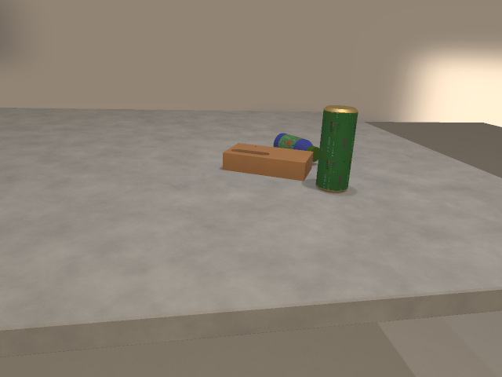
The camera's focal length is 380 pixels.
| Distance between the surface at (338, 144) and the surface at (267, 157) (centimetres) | 14 |
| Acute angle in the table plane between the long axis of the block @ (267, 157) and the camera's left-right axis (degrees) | 18 |
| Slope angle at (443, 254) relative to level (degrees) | 0 |
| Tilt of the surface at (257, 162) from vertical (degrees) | 0 |
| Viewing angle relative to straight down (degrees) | 70 |
